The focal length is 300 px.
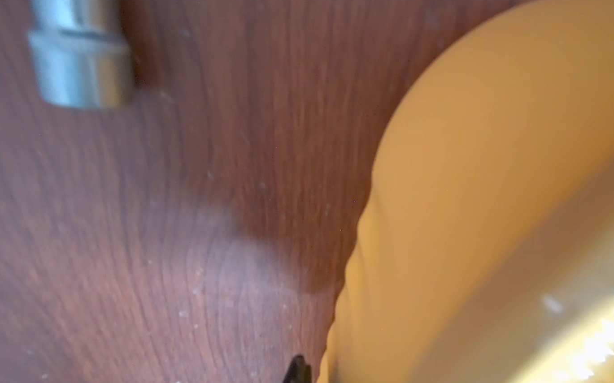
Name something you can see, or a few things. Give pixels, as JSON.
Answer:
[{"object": "yellow wall", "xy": [464, 194]}]

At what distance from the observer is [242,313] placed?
11.6 cm

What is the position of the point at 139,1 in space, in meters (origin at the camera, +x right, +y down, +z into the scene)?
(-0.035, -0.038, 0.067)

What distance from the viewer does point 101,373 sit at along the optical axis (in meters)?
0.129

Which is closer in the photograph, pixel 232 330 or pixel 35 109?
pixel 35 109

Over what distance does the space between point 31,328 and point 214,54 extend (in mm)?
114

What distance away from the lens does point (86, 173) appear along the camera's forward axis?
0.086 meters

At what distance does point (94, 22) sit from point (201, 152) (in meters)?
0.033

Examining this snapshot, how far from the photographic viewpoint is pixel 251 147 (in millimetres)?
84

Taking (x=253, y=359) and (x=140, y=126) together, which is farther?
(x=253, y=359)

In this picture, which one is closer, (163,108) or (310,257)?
(163,108)

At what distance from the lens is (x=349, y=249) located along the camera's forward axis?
103 mm

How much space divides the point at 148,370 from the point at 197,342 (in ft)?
0.088

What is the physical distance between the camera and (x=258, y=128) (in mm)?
82

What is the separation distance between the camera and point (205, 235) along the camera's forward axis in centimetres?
9.8

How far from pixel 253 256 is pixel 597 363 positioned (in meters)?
0.172

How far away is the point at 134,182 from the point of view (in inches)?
3.47

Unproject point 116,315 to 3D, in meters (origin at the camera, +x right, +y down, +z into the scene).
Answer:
(-0.067, 0.041, 0.114)
